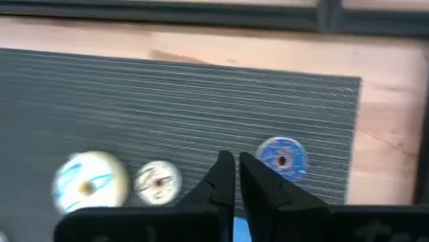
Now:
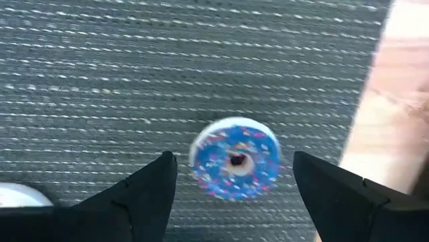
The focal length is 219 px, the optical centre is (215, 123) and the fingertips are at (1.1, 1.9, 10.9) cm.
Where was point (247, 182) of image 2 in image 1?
[287, 172]
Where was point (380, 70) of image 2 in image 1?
[363, 120]
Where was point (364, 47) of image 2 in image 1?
[350, 107]
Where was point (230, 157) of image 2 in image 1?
[276, 157]
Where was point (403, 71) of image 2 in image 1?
[379, 121]
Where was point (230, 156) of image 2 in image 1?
[276, 157]
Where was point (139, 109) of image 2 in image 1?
[231, 130]
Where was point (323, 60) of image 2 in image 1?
[327, 112]
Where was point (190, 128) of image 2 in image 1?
[255, 142]
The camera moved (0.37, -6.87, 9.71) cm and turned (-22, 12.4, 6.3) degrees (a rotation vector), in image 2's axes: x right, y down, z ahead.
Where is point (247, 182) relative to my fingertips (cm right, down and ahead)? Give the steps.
In image 1: (287, 172)
Lens distortion: small
Without the rotation = (287, 172) rotated by (22, -12.4, -6.3) degrees = (237, 81)
Shift in y = 81 - 182 = -101 px
Pixels from centre = 81 - 123 = -42 px
Depth = (focal length * move down - pixels from centre * move ahead) / shift = (219 * (-6.87) - (-42) * 9.71) / (-101) = (-1504.53 - (-407.82)) / (-101) = -1096.71 / (-101) = 10.9 cm
Right of the camera = (x - centre x) * depth / focal length = (247 - 215) * 10.9 / 219 = 1.6 cm
Down from the camera = (y - centre y) * depth / focal length = (182 - 123) * 10.9 / 219 = 2.9 cm
From the fingertips = (right, down, depth) - fingertips = (1.6, 2.9, 10.9) - (1.1, 1.9, 10.9) = (0.5, 1.0, 0.0) cm
Would closing now pinch that exact spot? yes
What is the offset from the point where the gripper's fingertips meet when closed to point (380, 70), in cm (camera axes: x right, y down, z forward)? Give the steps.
In image 1: (363, 120)
Lens distortion: small
Without the rotation = (363, 120) rotated by (22, -12.4, -6.3) degrees = (306, 22)
Shift in x = 306 - 380 = -74 px
Pixels from centre = 306 - 215 = 91 px
Depth = (focal length * move right - pixels from centre * move ahead) / shift = (219 * 0.37 - 91 * 9.71) / (-74) = (81.03 - 883.61) / (-74) = -802.58 / (-74) = 10.8 cm
Right of the camera = (x - centre x) * depth / focal length = (380 - 215) * 10.8 / 219 = 8.1 cm
Down from the camera = (y - centre y) * depth / focal length = (70 - 123) * 10.8 / 219 = -2.6 cm
From the fingertips = (right, down, depth) - fingertips = (8.1, -2.6, 10.8) - (1.1, 1.9, 10.9) = (7.0, -4.5, -0.1) cm
Would closing now pinch that exact spot? no
